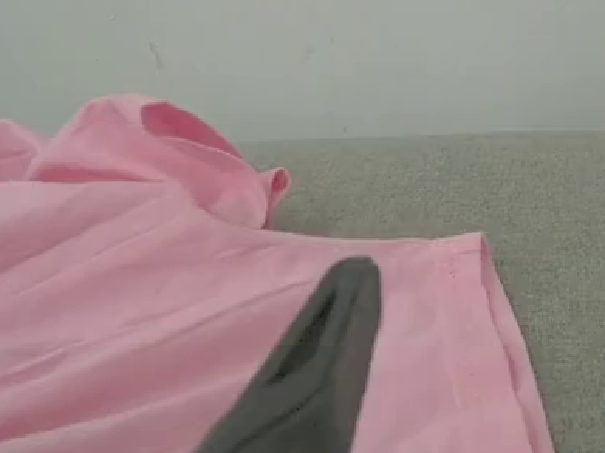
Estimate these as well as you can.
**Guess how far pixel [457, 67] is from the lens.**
20.9 in.

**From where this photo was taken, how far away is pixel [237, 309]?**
10.2 in.

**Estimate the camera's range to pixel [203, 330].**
10.1 in.

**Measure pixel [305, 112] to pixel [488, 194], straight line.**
10.3 in.

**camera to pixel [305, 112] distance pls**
22.8 in.

